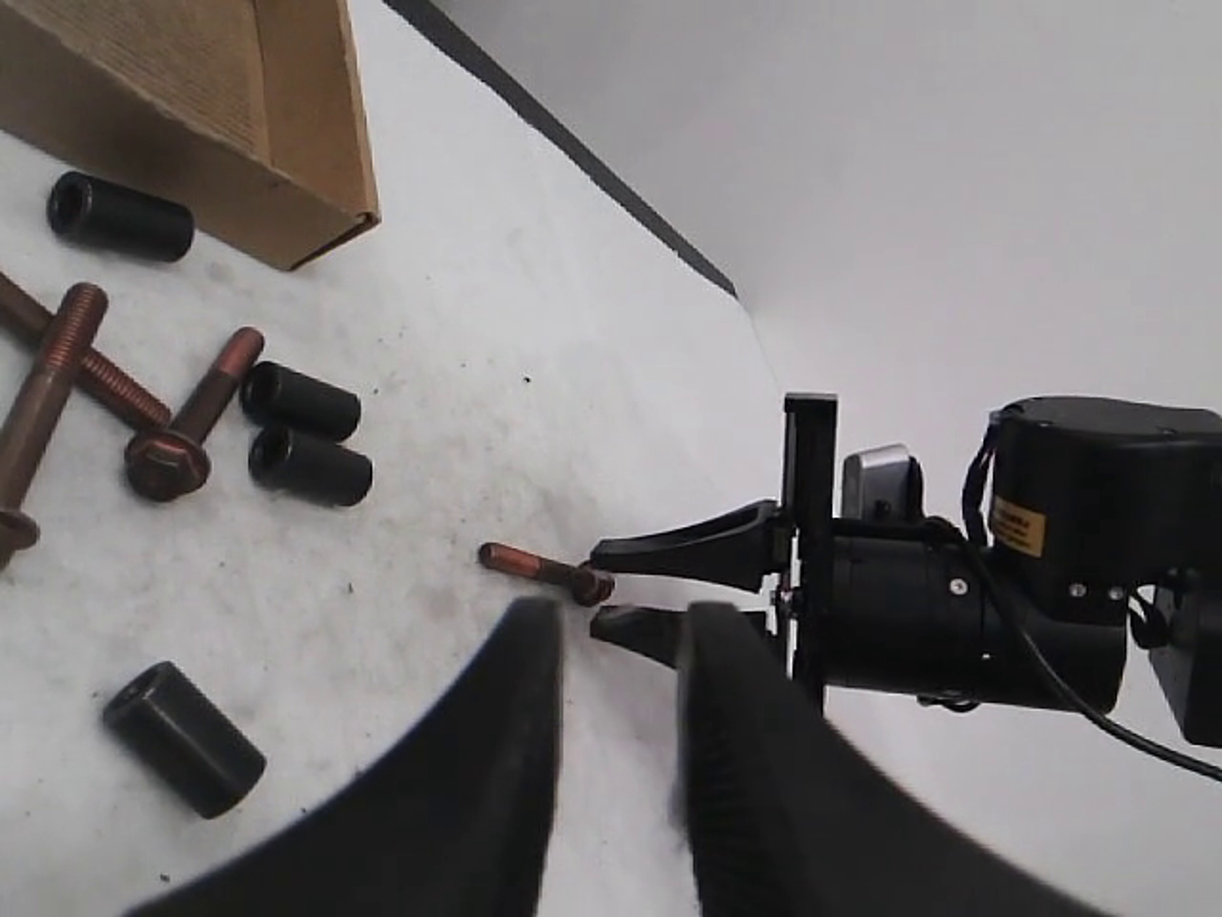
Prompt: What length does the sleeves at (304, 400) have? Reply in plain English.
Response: At full length, the sleeves at (304, 400) measures close to 0.037 meters.

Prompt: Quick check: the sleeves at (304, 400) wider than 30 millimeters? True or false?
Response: False

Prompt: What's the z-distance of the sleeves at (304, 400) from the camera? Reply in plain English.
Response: In camera coordinates, the sleeves at (304, 400) has a depth of 0.290 meters.

